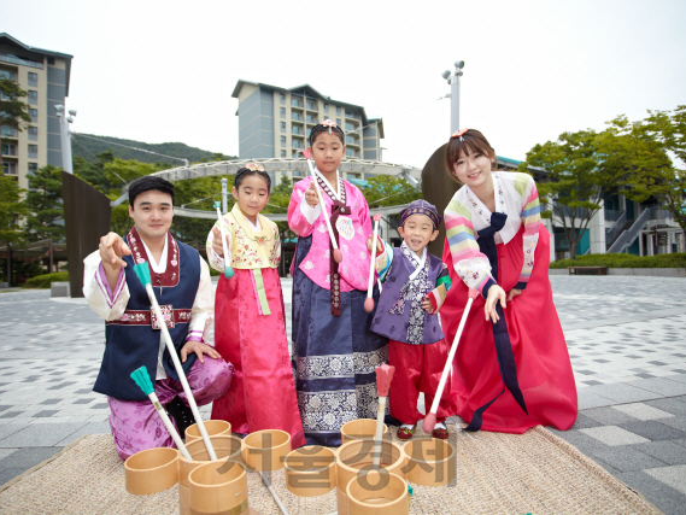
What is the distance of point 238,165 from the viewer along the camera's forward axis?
13.4 m

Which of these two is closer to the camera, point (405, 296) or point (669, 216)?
point (405, 296)

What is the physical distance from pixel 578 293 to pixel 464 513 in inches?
492

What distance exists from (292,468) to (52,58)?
50379 millimetres

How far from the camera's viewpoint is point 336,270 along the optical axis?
99.1 inches

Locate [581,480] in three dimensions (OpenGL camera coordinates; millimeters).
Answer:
(1186, -1110, -1962)

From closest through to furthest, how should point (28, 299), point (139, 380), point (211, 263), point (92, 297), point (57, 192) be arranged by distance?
1. point (139, 380)
2. point (92, 297)
3. point (211, 263)
4. point (28, 299)
5. point (57, 192)

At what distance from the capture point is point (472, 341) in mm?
2872

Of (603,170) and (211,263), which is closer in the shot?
(211,263)

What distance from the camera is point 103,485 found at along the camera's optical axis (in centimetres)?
203

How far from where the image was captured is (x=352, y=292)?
2.57 metres

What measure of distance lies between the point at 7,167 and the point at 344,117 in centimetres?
3437

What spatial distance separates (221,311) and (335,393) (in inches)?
36.5

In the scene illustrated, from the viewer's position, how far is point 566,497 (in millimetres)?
1838

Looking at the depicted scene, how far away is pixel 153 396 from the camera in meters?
1.33

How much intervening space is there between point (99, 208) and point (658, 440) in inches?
534

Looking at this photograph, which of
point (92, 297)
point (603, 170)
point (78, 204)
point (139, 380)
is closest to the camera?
point (139, 380)

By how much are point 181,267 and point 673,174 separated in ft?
76.7

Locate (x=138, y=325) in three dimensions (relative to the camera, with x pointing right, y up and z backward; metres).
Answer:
(-1.20, -0.39, -2.26)

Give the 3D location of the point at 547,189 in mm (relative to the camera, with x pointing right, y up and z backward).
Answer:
(11869, 3915, -22836)

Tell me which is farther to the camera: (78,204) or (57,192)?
(57,192)

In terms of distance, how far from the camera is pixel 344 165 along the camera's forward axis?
13440 mm

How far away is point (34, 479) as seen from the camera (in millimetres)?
2069
